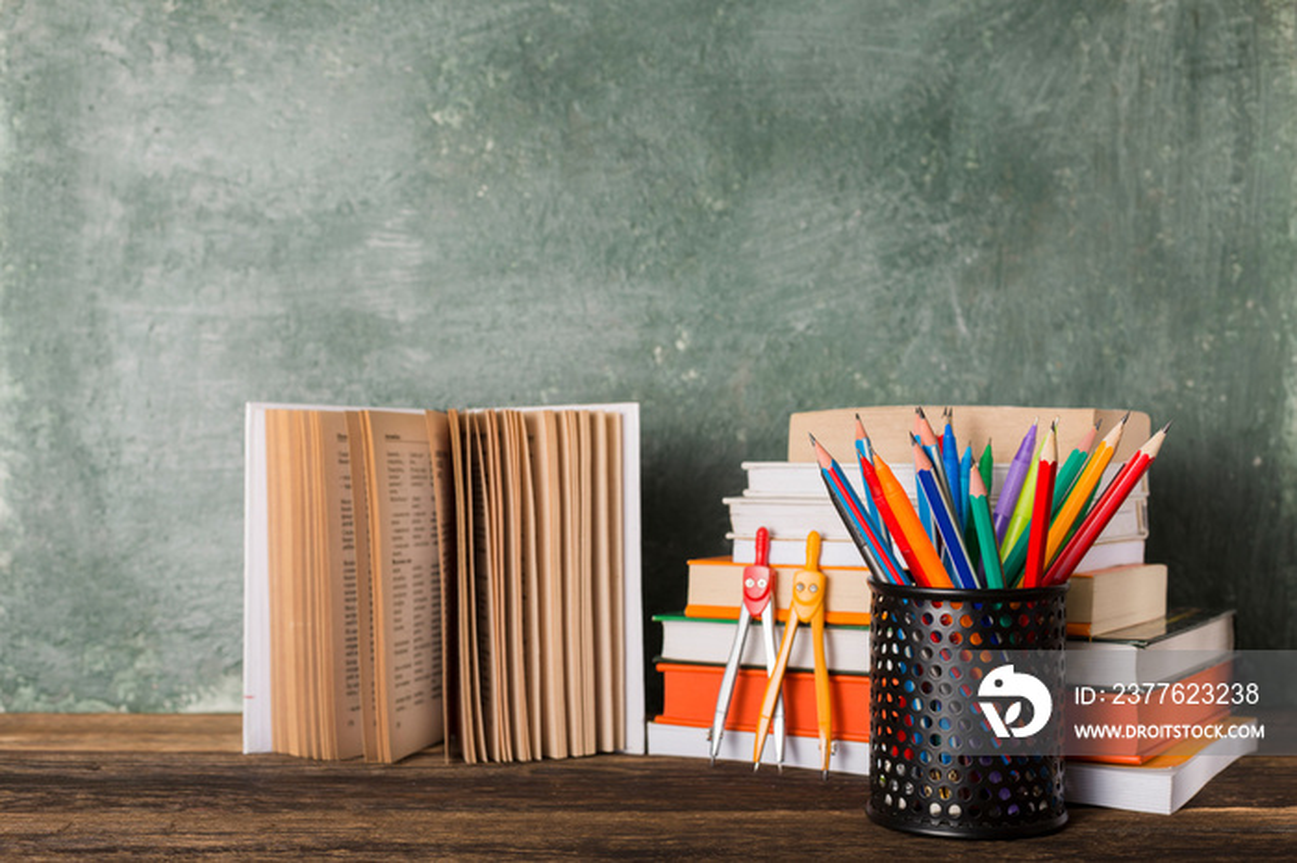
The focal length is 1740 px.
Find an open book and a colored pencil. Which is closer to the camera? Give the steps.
Open book: at (443, 582), depth ≈ 81.8 cm
Colored pencil: at (1042, 510), depth ≈ 70.8 cm
Comparison: 70.8 < 81.8
Closer to the camera: colored pencil
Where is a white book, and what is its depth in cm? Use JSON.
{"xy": [853, 556], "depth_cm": 81.5}
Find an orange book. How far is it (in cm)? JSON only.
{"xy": [749, 695], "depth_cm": 82.8}
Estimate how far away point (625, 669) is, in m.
0.856
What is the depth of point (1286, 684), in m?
0.942
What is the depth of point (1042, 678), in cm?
72.0
